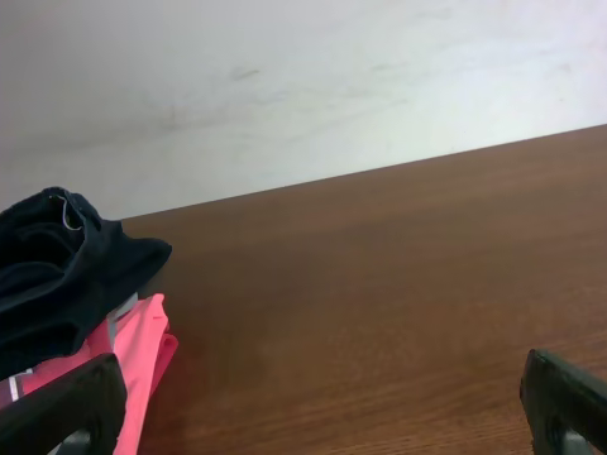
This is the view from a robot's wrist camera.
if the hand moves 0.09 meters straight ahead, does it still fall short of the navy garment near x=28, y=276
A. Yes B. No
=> A. Yes
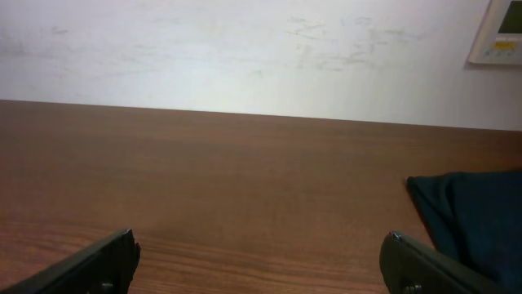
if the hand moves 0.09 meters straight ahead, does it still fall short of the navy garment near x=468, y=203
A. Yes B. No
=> A. Yes
